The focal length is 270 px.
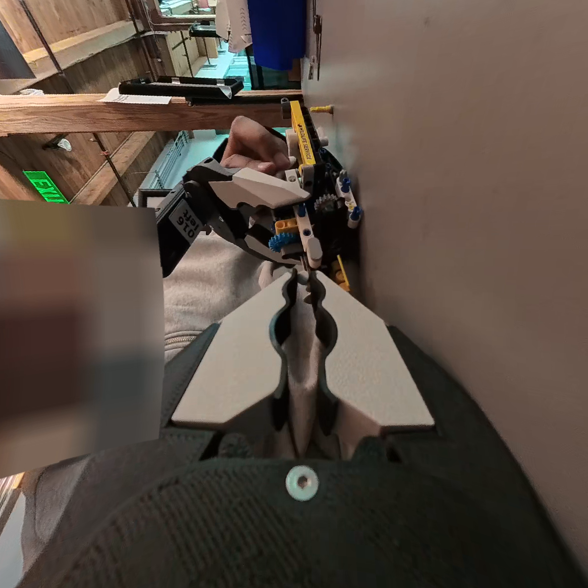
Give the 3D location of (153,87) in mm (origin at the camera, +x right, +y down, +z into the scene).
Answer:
(-391, -579, 781)

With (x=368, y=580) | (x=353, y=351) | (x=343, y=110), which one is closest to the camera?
(x=368, y=580)

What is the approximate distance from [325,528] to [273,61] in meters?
0.722

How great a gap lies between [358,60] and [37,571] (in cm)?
23.9

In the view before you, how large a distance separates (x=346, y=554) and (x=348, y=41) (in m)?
0.267

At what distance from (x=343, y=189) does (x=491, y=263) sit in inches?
5.49

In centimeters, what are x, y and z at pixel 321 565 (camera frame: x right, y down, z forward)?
(0.4, 4.1, 4.0)

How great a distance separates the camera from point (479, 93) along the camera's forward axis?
6.4cm

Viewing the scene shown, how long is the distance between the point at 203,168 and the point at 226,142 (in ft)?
0.334

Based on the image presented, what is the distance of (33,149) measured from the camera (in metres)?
3.018

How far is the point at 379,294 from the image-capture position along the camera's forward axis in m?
0.146

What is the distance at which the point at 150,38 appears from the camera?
4.895m

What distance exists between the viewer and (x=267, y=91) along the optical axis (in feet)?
4.747

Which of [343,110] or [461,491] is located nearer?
[461,491]

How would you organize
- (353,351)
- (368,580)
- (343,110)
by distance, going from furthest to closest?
(343,110), (353,351), (368,580)

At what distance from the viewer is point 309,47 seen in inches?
18.18

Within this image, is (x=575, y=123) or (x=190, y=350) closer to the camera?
(x=575, y=123)

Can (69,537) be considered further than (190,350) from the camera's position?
No

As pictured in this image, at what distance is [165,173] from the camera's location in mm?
4753

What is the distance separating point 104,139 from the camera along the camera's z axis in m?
4.015

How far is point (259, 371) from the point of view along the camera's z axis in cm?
7.7

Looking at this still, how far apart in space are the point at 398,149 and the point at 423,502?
12.0cm

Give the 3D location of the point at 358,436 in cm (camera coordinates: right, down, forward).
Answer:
(1.7, 3.6, 6.8)
